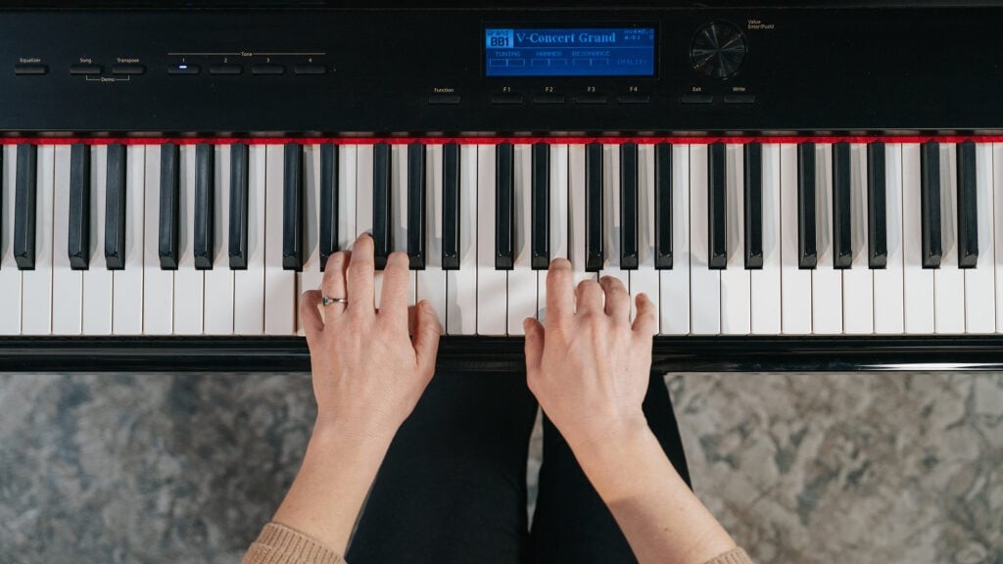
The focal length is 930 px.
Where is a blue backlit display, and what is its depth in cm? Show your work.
Pixel: (569, 51)
Endpoints: (485, 51), (653, 51)
Apparent span = 653 - 485 = 168 px
True span ≈ 12.9 cm
Depth = focal length · true span / apparent span = 930 · 12.9 / 168 = 71.4 cm
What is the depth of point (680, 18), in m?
0.704
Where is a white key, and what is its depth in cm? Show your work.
Pixel: (736, 251)
Endpoints: (736, 145), (736, 333)
Apparent span = 333 - 145 = 188 px
True span ≈ 14.8 cm
Depth = focal length · true span / apparent span = 930 · 14.8 / 188 = 73.2 cm
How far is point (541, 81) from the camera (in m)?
0.707
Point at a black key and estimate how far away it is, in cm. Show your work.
Pixel: (594, 208)
Endpoints: (593, 143), (594, 271)
Apparent span = √((594 - 593)² + (271 - 143)²) = 128 px
True span ≈ 9.9 cm
Depth = focal length · true span / apparent span = 930 · 9.9 / 128 = 71.9 cm
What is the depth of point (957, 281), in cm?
72.3
